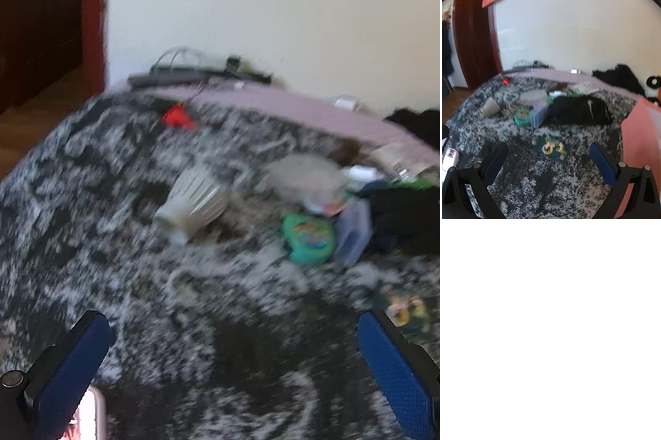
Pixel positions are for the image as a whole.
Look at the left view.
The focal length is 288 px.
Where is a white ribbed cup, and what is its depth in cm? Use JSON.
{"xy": [191, 200], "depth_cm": 26.8}
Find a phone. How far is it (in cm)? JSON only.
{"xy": [86, 436], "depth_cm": 14.4}
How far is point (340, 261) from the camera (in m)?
0.31
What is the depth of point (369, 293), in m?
0.29
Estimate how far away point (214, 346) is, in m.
0.23
